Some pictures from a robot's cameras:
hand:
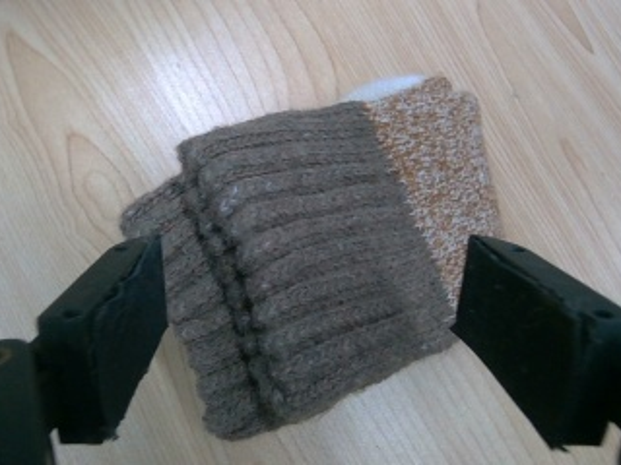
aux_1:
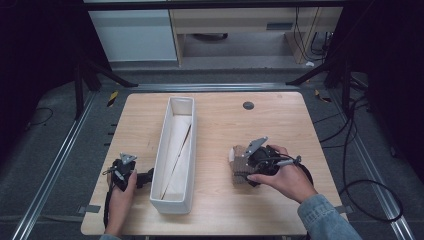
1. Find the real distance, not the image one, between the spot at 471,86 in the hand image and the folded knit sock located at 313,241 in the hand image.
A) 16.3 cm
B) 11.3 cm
A
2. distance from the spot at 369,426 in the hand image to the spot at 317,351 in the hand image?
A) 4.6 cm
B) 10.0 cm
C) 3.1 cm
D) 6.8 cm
B
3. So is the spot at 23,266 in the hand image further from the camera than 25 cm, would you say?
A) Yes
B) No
B
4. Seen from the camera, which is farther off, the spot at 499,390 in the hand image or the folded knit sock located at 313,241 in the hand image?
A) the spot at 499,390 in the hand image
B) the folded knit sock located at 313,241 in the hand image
A
